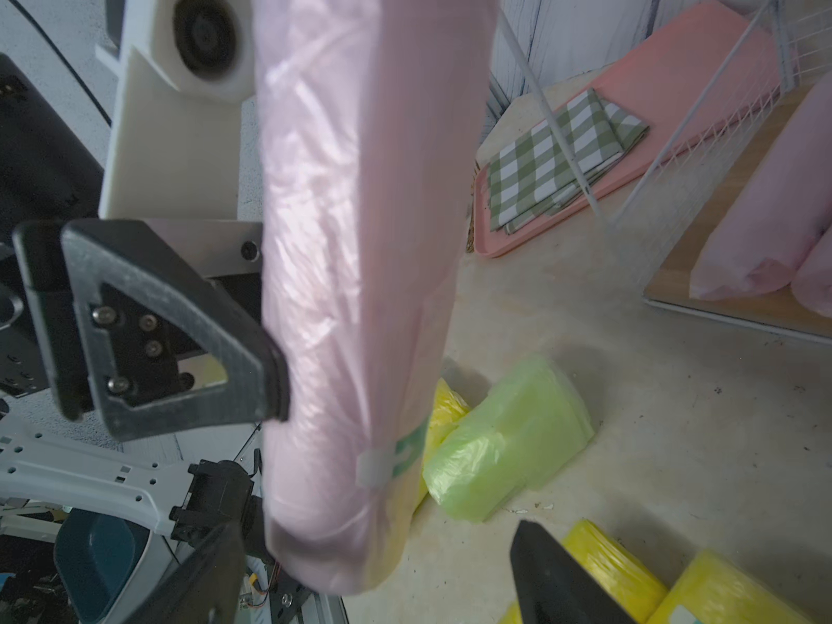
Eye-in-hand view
To line up with the separate pink roll at pixel (777, 191), should the gripper head left or head right? -> Right
Is the tool center point of the end effector to the left of the yellow roll at pixel (714, 594)? (Y/N) -> Y
To drag the separate pink roll at pixel (777, 191) across to the yellow roll at pixel (714, 594), does it go up or down in the image? -> Down
